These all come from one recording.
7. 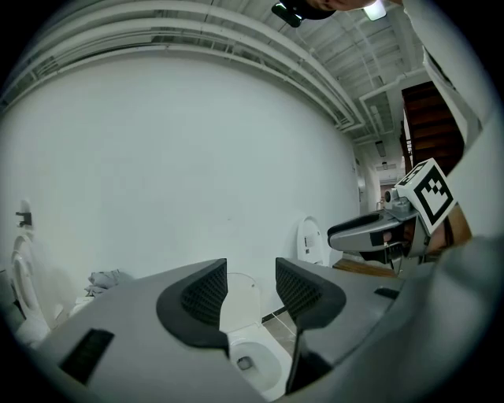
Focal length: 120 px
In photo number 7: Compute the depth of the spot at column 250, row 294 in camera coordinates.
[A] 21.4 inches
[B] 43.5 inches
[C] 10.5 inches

[A] 21.4 inches

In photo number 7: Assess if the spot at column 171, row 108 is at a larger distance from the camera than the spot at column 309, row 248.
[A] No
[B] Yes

[A] No

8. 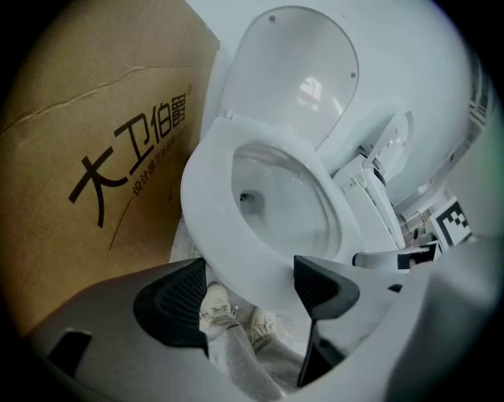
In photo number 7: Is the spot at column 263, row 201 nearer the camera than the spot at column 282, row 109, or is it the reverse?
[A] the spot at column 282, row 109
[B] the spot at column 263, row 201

[B] the spot at column 263, row 201

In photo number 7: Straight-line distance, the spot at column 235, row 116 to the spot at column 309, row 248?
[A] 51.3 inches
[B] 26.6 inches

[A] 51.3 inches

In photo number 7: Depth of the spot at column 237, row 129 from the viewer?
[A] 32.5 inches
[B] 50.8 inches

[A] 32.5 inches

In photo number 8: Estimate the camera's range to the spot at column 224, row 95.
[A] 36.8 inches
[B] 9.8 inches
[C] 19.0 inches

[B] 9.8 inches

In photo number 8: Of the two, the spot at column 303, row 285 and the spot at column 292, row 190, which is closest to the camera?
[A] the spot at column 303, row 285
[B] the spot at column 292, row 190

[A] the spot at column 303, row 285

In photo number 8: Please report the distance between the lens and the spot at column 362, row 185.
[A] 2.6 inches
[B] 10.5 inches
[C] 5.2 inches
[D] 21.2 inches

[D] 21.2 inches

